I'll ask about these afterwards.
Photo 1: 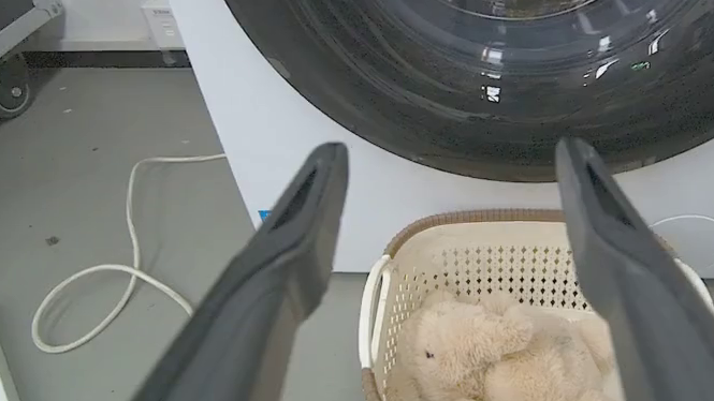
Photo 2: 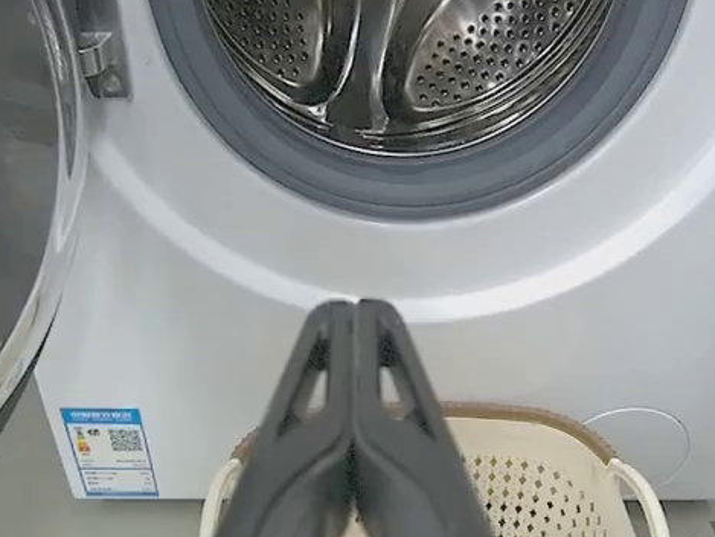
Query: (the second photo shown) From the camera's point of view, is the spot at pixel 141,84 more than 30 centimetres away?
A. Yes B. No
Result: A.
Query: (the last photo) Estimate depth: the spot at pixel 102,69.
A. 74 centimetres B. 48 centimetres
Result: B.
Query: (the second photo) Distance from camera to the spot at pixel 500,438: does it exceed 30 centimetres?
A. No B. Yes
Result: B.
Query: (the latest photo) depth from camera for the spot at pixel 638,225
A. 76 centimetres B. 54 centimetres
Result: B.
